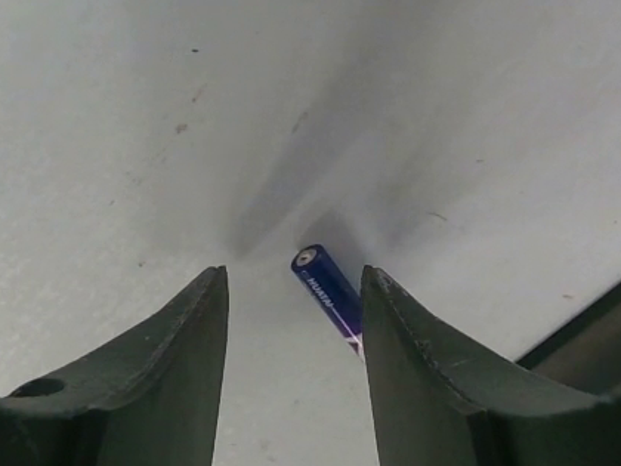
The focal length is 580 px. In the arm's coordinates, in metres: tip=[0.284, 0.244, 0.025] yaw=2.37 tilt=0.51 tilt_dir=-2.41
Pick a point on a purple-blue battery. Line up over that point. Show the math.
Purple-blue battery: pixel (315, 269)
Going straight down, the gripper lands at: (292, 258)
Offset right in the image ≈ 0.006 m
Offset up in the image ≈ -0.002 m
Image right, in the arm's axes = (cos(yaw), sin(yaw)) = (cos(2.37), sin(2.37)) = (-0.717, 0.697)
Image up, in the arm's axes = (-sin(yaw), cos(yaw)) = (-0.697, -0.717)
Move = offset right × image right + offset up × image up = 0.006 × (-0.717, 0.697) + (-0.002) × (-0.697, -0.717) = (-0.003, 0.006) m
Goal = tip + move = (0.284, 0.244) + (-0.003, 0.006) = (0.281, 0.250) m
Distance to move = √((-0.003)² + 0.006²) = 0.007 m
Lined up before moving (within 0.02 m)? 0.007 < 0.02, so yes
